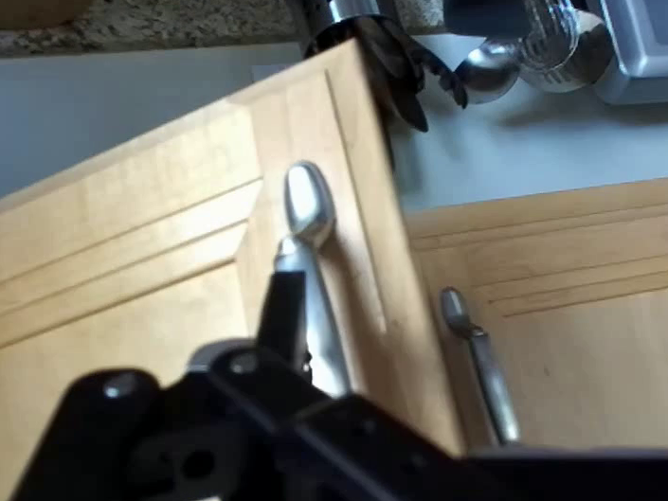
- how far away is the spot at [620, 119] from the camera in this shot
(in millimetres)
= 918
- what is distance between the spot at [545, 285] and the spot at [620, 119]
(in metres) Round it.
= 0.59
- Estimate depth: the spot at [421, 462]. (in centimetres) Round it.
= 9
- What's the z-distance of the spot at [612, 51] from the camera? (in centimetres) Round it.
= 78
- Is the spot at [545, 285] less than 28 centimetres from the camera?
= No
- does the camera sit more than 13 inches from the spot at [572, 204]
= Yes
